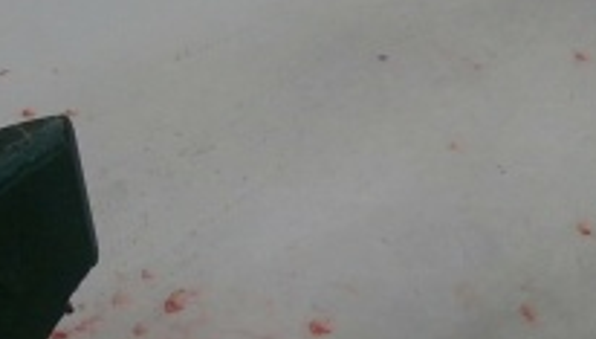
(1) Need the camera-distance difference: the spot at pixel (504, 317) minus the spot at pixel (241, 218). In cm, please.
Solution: -2.6cm
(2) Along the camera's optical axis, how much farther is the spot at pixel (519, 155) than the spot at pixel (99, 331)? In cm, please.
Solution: 2.5cm
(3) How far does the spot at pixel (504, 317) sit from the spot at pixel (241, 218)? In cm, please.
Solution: 6.8cm
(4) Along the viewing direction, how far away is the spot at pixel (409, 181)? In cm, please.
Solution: 16.4cm
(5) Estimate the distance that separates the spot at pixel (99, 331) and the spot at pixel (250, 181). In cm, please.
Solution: 5.2cm
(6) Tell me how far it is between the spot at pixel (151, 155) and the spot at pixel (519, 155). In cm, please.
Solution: 10.2cm
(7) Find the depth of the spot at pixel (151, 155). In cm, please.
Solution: 17.8cm
